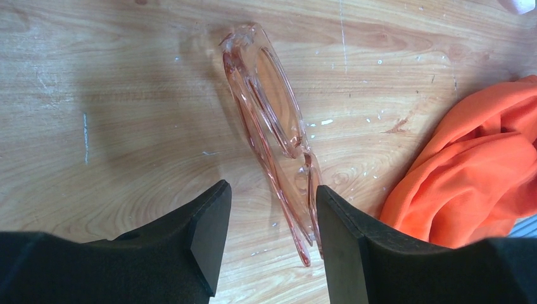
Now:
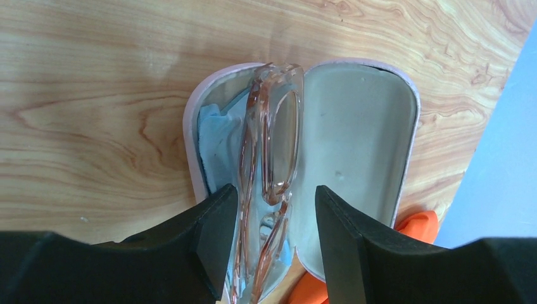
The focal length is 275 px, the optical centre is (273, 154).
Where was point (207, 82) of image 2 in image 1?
out of view
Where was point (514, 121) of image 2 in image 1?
out of view
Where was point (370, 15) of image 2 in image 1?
out of view
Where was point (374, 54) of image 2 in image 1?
out of view
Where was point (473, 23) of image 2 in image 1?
out of view
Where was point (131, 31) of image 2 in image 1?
out of view
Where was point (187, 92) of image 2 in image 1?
out of view
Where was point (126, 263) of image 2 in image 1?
on the gripper
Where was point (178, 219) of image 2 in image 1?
on the gripper
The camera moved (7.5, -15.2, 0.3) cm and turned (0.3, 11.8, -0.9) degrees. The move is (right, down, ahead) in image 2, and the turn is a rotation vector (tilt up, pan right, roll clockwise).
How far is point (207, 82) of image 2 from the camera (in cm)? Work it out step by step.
Match in image 1: out of view, so can't triangulate
Depth ≈ 12.3 cm
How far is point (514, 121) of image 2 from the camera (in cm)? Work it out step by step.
Match in image 1: out of view, so can't triangulate
Depth ≈ 51.7 cm
